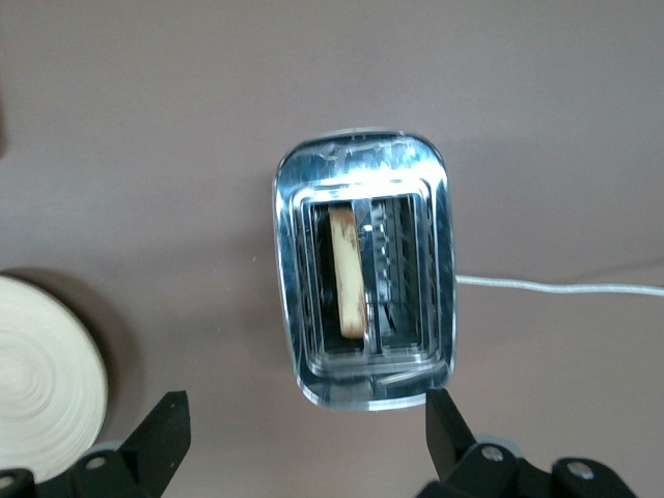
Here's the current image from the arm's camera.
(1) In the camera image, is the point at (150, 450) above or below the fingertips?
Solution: Below.
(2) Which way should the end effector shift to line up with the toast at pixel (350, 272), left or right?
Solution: Right.
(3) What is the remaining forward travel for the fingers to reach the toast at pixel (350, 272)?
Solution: Approx. 0.16 m.
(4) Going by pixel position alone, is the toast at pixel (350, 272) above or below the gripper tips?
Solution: Above.
